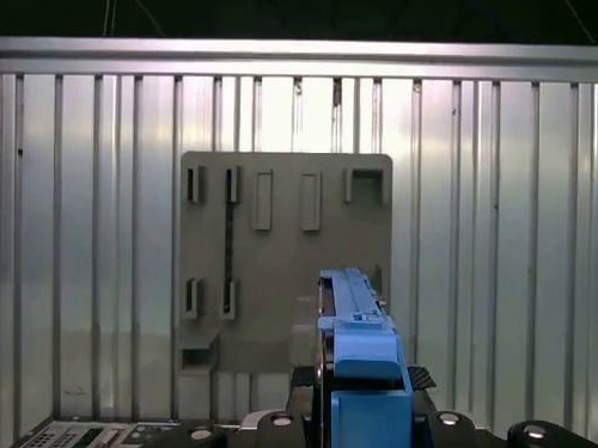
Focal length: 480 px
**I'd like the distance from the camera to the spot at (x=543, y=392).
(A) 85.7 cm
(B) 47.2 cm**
B

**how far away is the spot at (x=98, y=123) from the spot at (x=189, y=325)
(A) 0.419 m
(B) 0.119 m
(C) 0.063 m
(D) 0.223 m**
D

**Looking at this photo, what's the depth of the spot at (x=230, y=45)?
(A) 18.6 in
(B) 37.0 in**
A

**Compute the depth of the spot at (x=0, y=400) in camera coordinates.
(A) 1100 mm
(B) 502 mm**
B

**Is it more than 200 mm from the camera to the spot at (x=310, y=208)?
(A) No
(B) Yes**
B

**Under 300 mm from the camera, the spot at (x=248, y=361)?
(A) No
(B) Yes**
A

